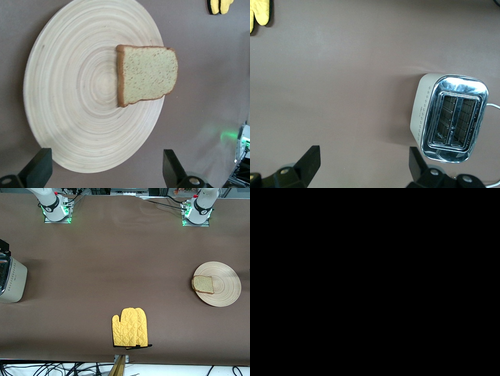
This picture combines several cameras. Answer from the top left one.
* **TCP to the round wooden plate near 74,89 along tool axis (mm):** 134
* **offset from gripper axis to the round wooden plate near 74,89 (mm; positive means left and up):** 60, 38
